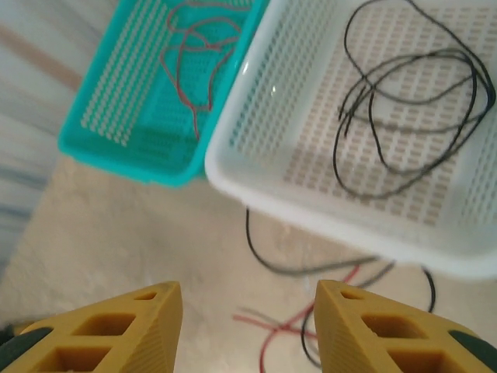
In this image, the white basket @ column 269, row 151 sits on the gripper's right.
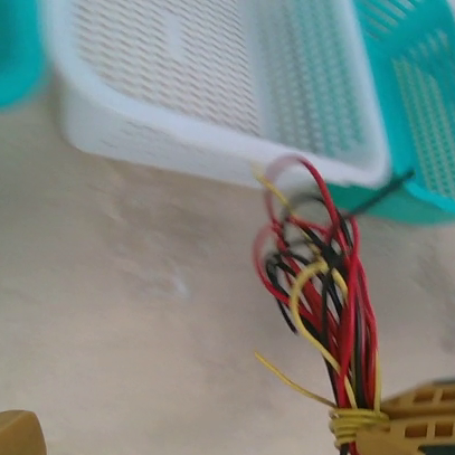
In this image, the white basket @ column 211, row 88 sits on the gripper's left.
